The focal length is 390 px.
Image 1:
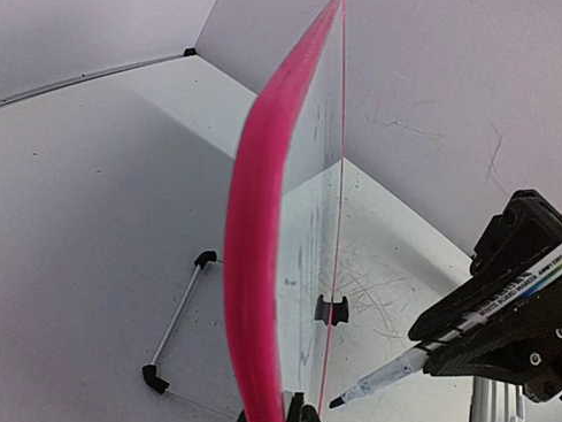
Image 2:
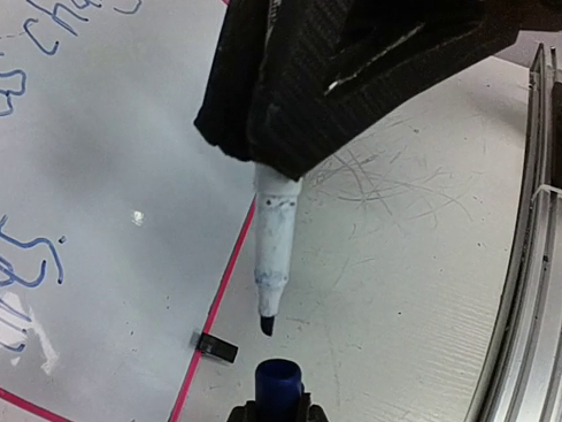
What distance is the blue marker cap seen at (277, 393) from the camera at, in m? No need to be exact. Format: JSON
{"estimate_m": 0.08}
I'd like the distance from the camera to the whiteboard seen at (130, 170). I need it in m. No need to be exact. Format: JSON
{"estimate_m": 0.27}
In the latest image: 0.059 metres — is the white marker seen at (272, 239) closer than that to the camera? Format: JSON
{"estimate": false}
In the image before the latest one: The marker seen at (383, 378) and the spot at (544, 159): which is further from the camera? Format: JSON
{"estimate": "spot at (544, 159)"}
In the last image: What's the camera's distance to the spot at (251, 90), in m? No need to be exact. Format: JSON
{"estimate_m": 0.07}
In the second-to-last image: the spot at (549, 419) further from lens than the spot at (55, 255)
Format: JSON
{"estimate": true}
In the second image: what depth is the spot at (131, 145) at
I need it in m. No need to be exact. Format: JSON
{"estimate_m": 0.28}
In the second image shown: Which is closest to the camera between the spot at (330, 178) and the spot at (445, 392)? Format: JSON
{"estimate": "spot at (445, 392)"}
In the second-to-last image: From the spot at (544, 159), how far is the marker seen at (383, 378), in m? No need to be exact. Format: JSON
{"estimate_m": 0.67}
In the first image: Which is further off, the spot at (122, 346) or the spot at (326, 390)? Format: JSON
{"estimate": "spot at (326, 390)"}
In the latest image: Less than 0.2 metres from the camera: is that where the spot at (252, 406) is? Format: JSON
{"estimate": true}
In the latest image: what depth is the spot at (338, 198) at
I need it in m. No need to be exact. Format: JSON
{"estimate_m": 0.38}
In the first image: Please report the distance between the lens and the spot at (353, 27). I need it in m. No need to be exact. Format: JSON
{"estimate_m": 0.66}
